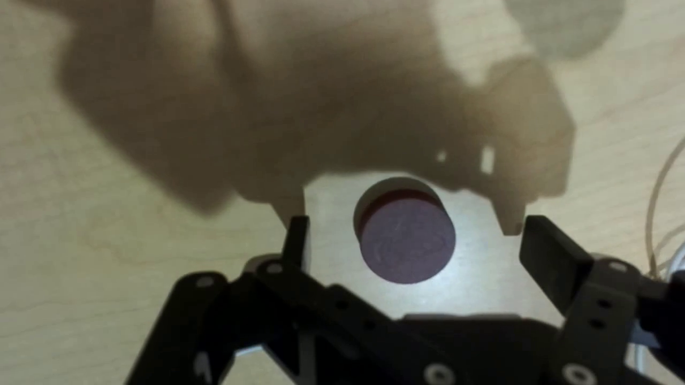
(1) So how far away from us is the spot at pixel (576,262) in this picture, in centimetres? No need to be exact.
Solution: 13 cm
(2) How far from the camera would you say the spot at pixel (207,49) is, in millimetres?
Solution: 152 mm
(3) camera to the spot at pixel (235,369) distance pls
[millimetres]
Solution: 197 mm
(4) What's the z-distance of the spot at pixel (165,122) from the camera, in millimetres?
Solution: 161 mm
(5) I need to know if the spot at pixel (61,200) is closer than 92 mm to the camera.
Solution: no
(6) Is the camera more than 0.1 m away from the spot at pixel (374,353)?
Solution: no
